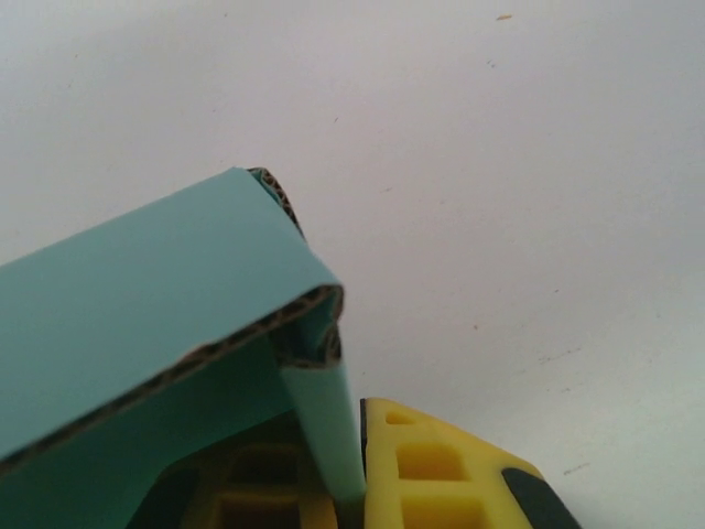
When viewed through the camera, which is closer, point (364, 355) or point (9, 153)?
point (364, 355)

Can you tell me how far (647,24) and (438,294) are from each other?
131mm

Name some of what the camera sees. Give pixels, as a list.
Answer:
- paper box [143,287]

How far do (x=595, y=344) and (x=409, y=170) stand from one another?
0.273 feet

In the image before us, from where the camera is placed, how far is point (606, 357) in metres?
0.133

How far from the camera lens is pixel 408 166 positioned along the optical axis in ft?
0.501

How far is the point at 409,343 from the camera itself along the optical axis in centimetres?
13.8

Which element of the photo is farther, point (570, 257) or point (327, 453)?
point (570, 257)

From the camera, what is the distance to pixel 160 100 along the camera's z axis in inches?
6.55

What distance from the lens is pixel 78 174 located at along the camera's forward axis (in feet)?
0.528

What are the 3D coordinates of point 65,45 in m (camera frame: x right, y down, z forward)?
(-0.119, -0.090, 0.176)

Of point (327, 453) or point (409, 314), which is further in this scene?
point (409, 314)

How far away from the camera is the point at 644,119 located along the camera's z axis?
15.1 cm

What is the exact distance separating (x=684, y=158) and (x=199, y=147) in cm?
17.2

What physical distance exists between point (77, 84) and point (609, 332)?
0.710 ft

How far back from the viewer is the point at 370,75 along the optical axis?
163 millimetres

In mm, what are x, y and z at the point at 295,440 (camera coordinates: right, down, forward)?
(-10, 30, 73)

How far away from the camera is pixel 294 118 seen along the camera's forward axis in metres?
0.160
